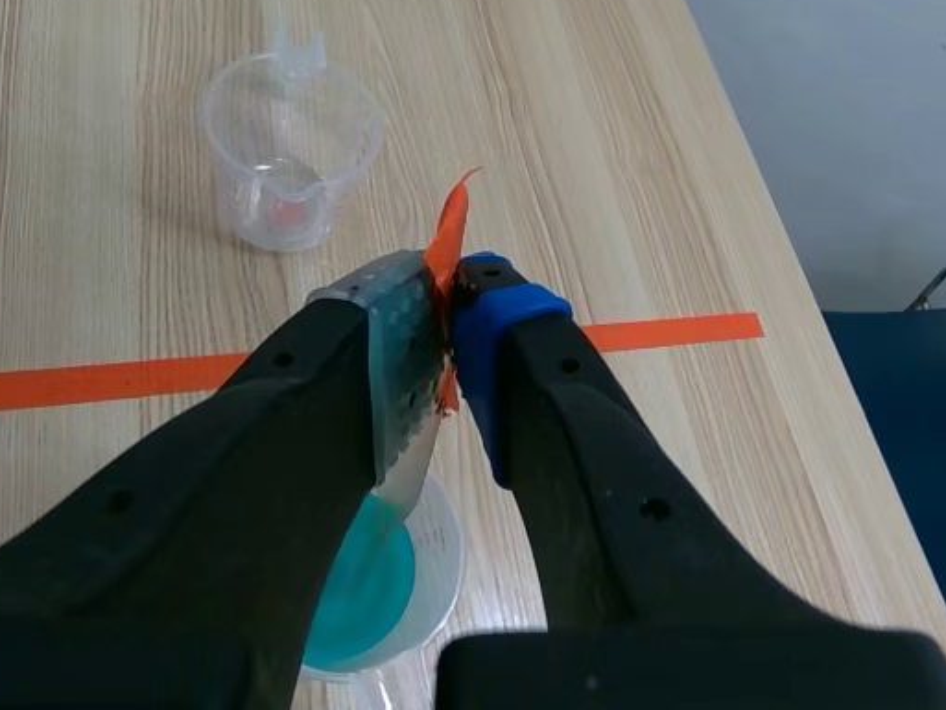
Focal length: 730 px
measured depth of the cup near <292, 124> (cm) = 48.4
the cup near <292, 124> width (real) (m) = 0.091
